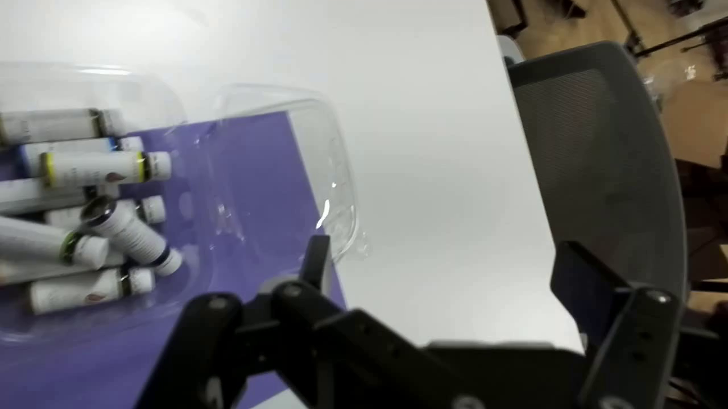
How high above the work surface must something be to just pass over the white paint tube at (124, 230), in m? 0.055
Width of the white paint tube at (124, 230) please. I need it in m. 0.024
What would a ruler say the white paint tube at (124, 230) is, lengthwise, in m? 0.080
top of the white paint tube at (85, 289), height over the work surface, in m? 0.023
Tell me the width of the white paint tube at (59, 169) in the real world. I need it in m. 0.021
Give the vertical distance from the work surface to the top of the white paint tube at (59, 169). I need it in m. 0.047
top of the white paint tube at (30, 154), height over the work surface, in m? 0.026
